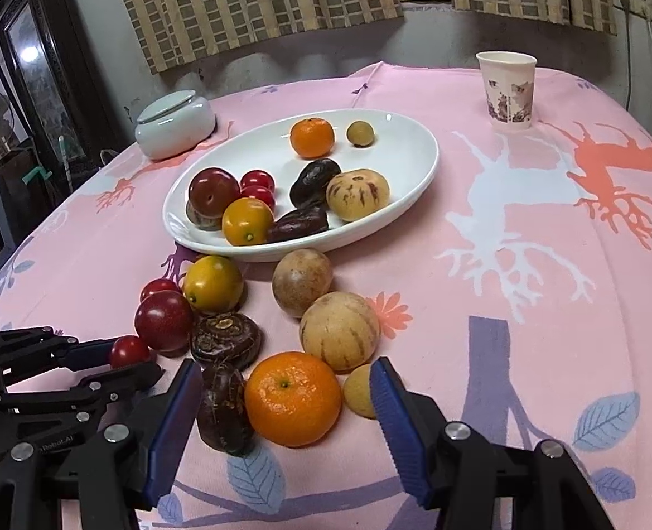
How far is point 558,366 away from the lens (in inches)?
5.64

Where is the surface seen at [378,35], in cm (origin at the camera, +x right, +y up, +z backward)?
(17.8, 68.6, -85.8)

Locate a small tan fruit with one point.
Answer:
[362, 391]

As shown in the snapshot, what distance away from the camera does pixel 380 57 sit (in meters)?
0.908

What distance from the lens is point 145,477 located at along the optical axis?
0.058m

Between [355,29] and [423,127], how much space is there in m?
0.812

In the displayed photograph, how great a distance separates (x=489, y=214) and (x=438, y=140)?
0.135 meters

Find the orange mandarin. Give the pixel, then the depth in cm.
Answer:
(294, 398), 13.7 cm

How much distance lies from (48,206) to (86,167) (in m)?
0.495

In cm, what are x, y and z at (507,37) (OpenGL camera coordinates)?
(54.2, 65.2, -72.4)

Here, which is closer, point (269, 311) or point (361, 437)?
point (361, 437)

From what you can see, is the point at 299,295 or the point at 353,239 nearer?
the point at 299,295

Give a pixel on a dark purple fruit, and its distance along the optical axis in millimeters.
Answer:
(226, 410), 136 millimeters

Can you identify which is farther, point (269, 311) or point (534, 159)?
point (534, 159)

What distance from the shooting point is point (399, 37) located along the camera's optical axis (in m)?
0.842

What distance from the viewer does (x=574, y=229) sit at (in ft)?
0.660

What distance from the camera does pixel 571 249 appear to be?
0.190 meters

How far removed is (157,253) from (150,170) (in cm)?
24.3

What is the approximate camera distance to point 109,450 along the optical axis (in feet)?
0.194

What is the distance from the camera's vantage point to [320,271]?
0.630 feet
